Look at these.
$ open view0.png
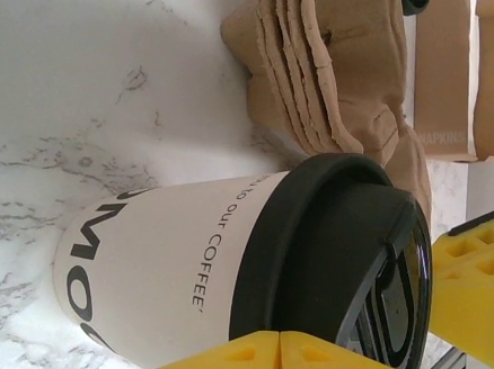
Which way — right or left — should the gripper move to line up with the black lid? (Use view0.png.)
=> Right
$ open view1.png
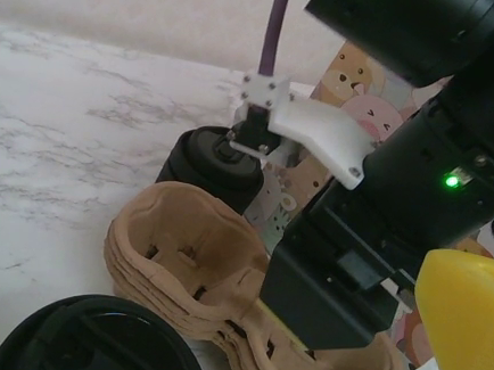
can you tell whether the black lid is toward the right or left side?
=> Left
